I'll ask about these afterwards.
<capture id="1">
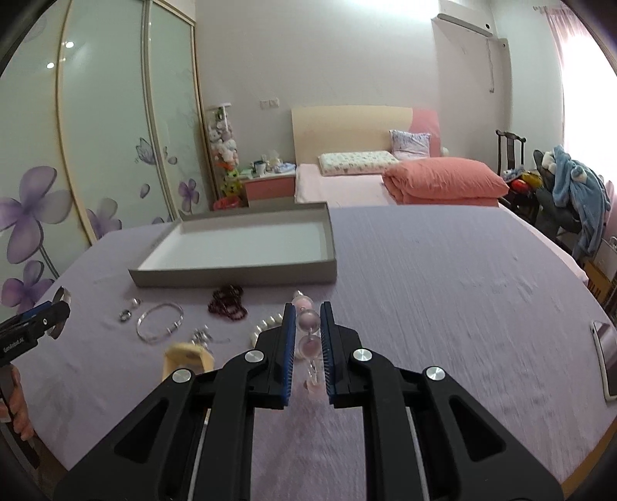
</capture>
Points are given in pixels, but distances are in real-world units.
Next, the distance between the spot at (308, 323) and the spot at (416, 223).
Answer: 384 millimeters
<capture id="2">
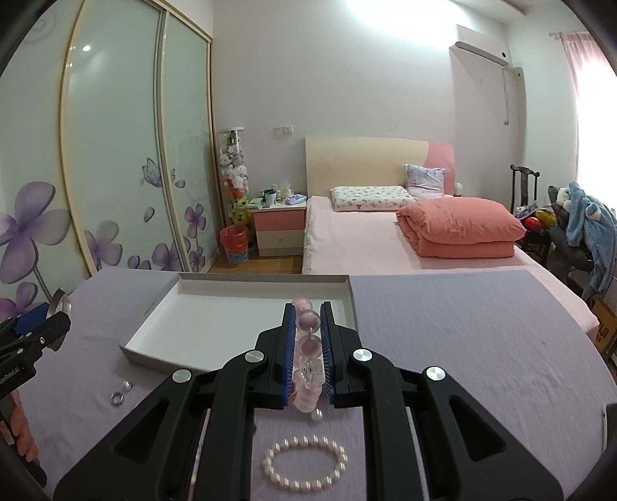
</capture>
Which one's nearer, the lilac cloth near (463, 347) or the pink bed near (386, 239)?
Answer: the lilac cloth
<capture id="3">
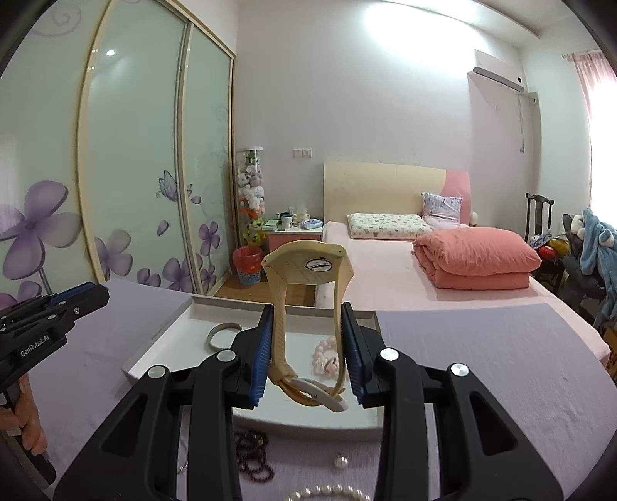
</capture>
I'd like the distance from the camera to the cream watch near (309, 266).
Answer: 123 millimeters
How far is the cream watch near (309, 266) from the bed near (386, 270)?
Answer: 1245 millimeters
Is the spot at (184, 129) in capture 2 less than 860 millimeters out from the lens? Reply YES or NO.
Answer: NO
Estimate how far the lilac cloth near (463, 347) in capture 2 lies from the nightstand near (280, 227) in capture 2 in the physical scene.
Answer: 1867 millimeters
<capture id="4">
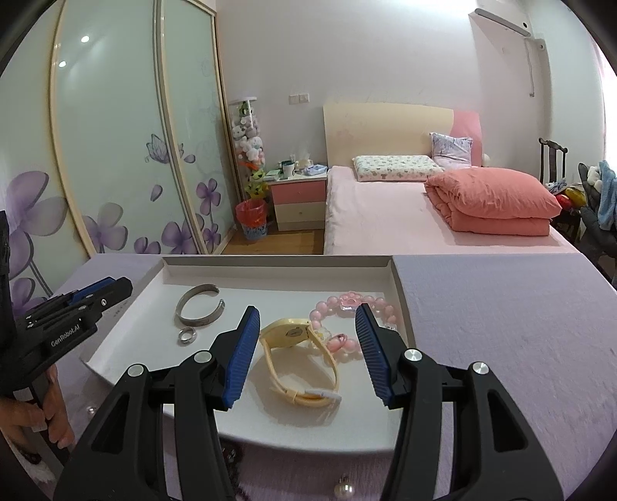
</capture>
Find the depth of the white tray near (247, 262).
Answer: 301 millimeters
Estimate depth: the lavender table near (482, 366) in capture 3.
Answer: 249 millimeters
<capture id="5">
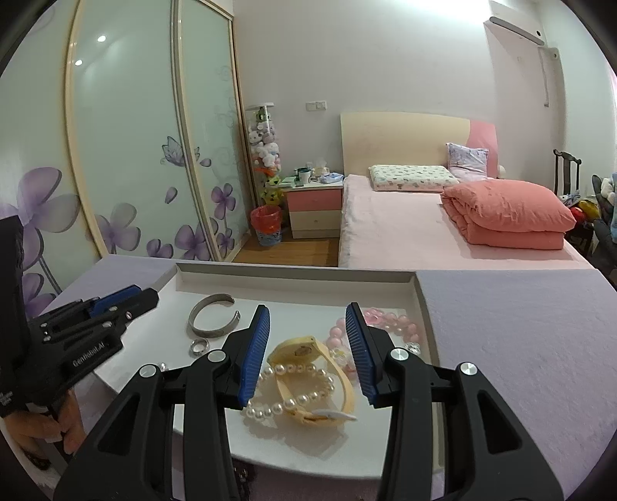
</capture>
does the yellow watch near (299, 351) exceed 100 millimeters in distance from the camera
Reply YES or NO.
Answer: YES
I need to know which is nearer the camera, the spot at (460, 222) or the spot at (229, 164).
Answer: the spot at (460, 222)
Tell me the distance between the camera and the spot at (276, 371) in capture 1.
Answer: 72 millimeters
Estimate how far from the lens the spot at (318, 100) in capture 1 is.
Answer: 1941 millimeters
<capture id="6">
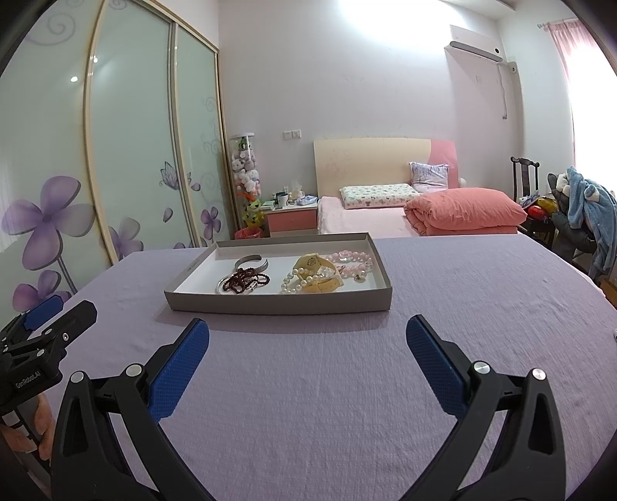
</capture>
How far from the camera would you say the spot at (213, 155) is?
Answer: 1958 millimeters
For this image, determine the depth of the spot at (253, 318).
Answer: 303 millimeters
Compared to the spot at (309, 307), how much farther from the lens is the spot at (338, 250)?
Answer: 171 millimeters
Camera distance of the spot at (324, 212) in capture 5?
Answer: 1898 millimeters
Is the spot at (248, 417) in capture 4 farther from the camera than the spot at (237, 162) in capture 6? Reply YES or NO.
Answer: NO
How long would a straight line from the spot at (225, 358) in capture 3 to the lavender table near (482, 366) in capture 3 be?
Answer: 362 millimeters
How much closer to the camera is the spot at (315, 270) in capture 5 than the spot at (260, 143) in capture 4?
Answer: 1606 millimeters
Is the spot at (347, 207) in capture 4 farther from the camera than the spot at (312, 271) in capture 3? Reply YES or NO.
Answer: YES
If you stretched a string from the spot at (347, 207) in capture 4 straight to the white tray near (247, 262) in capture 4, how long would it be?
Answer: 1028 millimeters
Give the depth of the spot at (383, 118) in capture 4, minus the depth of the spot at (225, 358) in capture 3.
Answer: 1656 millimeters
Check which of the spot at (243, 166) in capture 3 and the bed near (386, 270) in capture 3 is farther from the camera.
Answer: the spot at (243, 166) in capture 3
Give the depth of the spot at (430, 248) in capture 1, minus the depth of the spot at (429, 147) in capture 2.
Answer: -1596 millimeters
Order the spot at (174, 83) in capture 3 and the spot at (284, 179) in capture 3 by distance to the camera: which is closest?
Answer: the spot at (174, 83) in capture 3
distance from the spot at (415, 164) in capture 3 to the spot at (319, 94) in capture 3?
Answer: 1128 millimeters
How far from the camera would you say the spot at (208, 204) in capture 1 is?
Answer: 2198 millimeters
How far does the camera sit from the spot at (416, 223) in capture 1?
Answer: 429 millimeters
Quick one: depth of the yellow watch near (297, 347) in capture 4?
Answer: 210 millimeters
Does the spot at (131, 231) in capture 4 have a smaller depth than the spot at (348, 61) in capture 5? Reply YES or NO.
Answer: YES
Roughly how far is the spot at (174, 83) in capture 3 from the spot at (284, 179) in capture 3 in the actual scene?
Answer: 1354 millimeters
